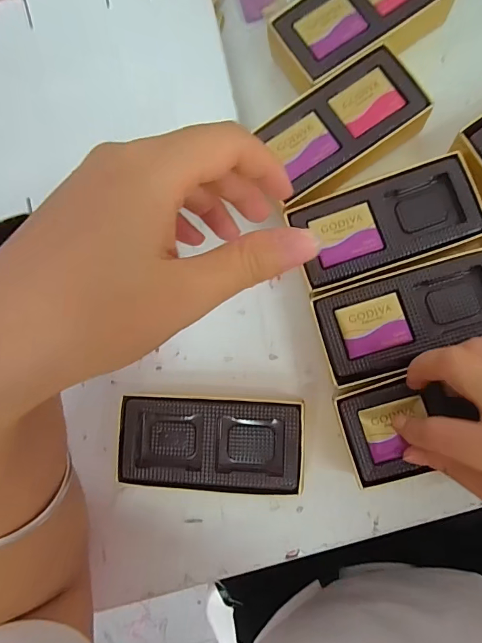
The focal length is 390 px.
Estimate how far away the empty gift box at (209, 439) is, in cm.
25.2
